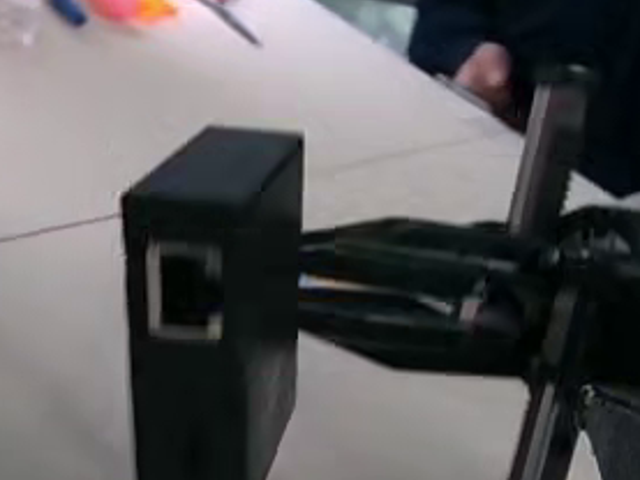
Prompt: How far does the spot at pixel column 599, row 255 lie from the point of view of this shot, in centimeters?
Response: Depth: 20.0 centimeters.

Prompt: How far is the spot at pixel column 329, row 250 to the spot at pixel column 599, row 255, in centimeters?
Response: It's about 5.6 centimeters.

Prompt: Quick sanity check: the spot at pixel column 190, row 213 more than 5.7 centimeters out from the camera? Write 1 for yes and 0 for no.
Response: 1

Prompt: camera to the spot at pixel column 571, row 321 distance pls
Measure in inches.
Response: Estimated at 7.8 inches.

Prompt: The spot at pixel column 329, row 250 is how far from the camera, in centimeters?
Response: Maybe 20.0 centimeters.

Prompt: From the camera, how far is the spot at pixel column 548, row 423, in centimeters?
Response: Somewhere near 20.4 centimeters.

